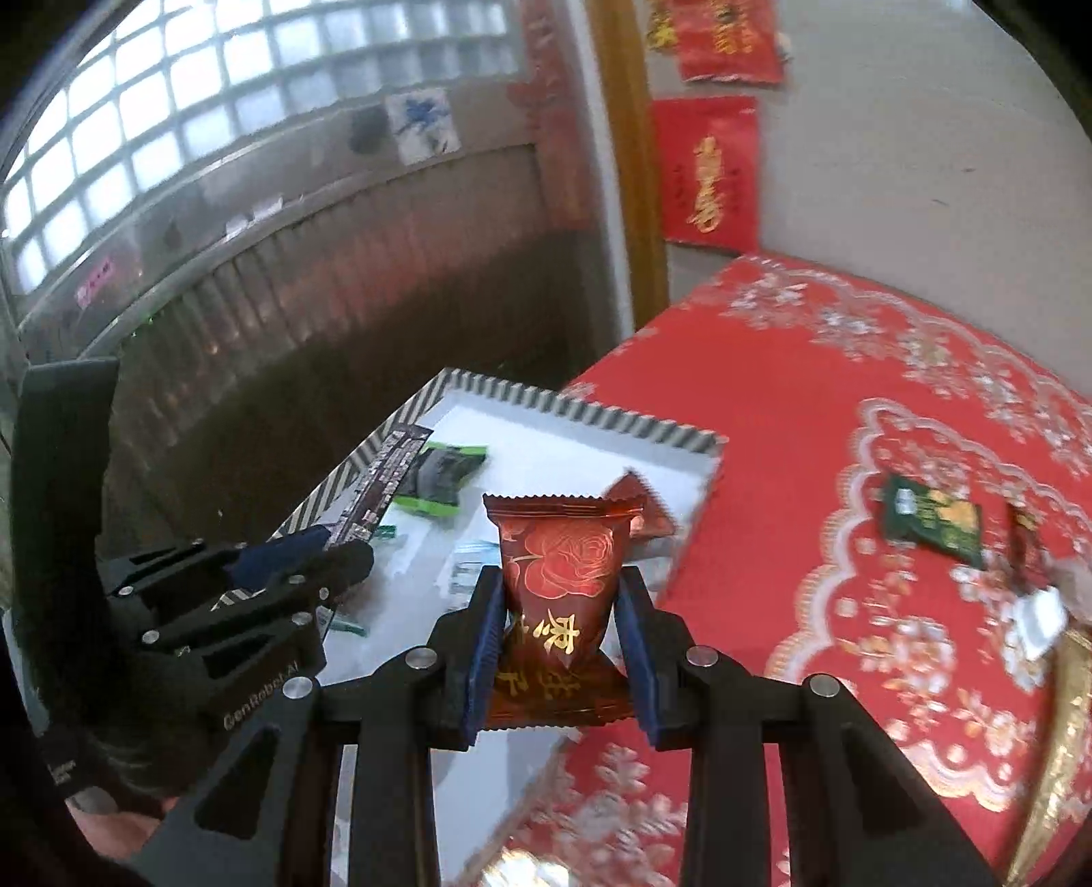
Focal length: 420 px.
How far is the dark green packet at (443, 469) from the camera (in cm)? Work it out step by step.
Real size ≈ 4.9 cm
Edges: (420, 512), (456, 446)
Apparent size = √((456 - 420)² + (512 - 446)²) = 75 px
Depth = focal length × real size / apparent size = 420 × 4.9 / 75 = 27.4 cm
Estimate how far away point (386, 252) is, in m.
0.378
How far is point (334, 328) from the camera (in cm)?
37.3
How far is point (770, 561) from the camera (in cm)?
21.0
